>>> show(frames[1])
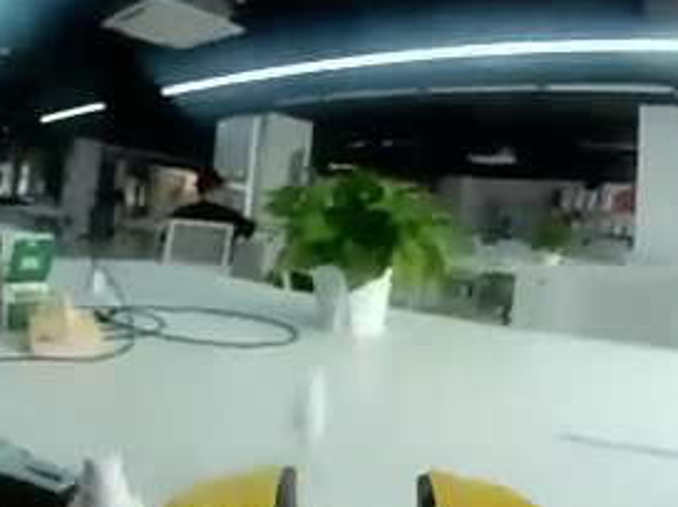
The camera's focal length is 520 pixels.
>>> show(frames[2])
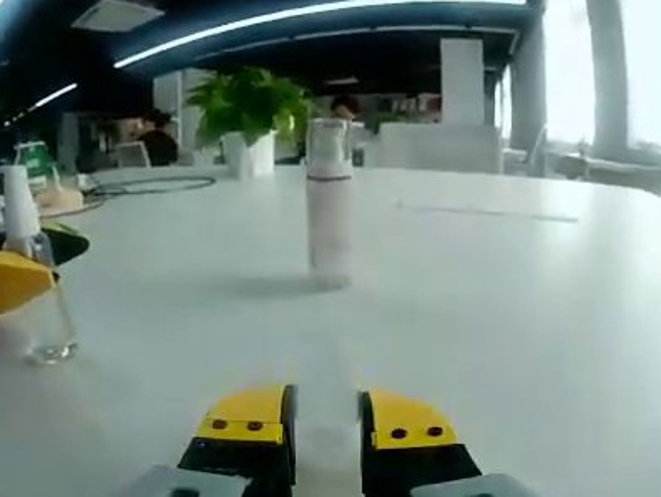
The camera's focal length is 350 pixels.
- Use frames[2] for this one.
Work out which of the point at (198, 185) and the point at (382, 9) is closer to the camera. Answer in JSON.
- {"value": "point at (198, 185)"}
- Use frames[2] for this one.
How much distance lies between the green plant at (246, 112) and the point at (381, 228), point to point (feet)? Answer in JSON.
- {"value_ft": 1.9}
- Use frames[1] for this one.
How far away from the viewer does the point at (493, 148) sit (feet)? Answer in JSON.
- {"value_ft": 17.3}
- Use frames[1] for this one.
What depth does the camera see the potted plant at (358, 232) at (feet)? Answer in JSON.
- {"value_ft": 3.1}
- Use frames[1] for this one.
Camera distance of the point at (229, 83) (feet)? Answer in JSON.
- {"value_ft": 16.7}
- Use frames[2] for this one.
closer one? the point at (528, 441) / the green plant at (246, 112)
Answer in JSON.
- {"value": "point at (528, 441)"}
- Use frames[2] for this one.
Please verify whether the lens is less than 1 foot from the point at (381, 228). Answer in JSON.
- {"value": false}
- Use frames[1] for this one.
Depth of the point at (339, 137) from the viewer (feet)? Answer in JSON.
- {"value_ft": 18.4}
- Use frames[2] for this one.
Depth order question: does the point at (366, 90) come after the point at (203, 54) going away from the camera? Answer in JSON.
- {"value": true}
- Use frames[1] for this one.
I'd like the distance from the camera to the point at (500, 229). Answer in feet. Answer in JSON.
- {"value_ft": 17.1}
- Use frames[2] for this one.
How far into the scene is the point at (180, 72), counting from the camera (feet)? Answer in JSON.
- {"value_ft": 15.7}
